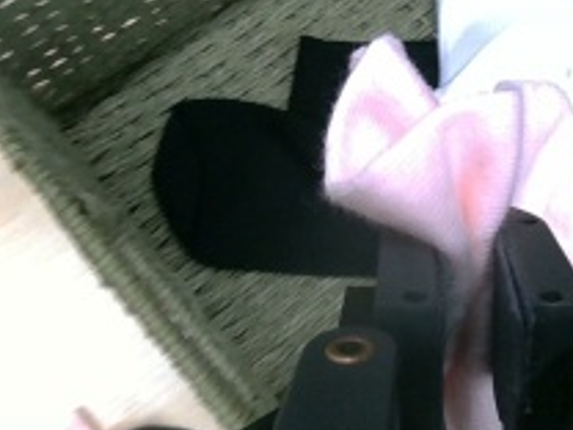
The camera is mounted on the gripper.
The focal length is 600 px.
<question>Depth to point (128, 362), please. Tell me briefly.</question>
<answer>The camera is 29.6cm from point (128, 362).</answer>
<question>I'd like to know which is nearer the camera: point (23, 216) or point (221, 359). Tell me briefly.</question>
<answer>Point (221, 359) sits closer.</answer>
<question>Say how far point (491, 1) is from point (566, 56). Tell me briefly.</question>
<answer>Somewhere around 4.9cm.</answer>
<question>I'd like the distance from the camera to point (56, 243). Tell me briefly.</question>
<answer>I'd estimate 30.3cm.</answer>
<question>For this image, determine the depth of point (230, 6). Tell me briefly.</question>
<answer>31.7cm, roughly.</answer>
<question>depth from camera for point (491, 1)
Tell me briefly.</question>
<answer>Approximately 30.0cm.</answer>
<question>how far point (221, 359) from point (128, 362)
Tell me briefly.</question>
<answer>Approximately 8.9cm.</answer>
